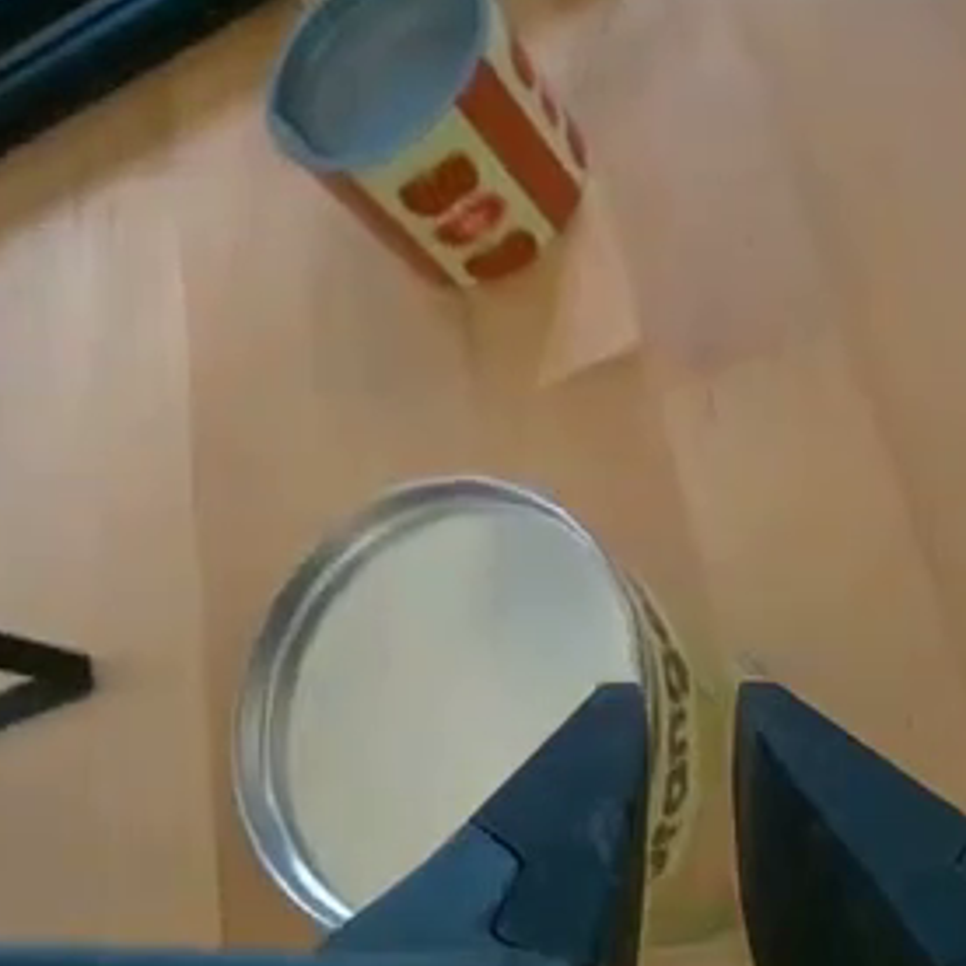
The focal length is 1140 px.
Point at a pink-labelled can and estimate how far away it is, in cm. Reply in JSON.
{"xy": [414, 113], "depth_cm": 27.0}
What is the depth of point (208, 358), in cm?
34.9
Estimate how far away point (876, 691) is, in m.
0.23
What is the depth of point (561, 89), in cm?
32.3
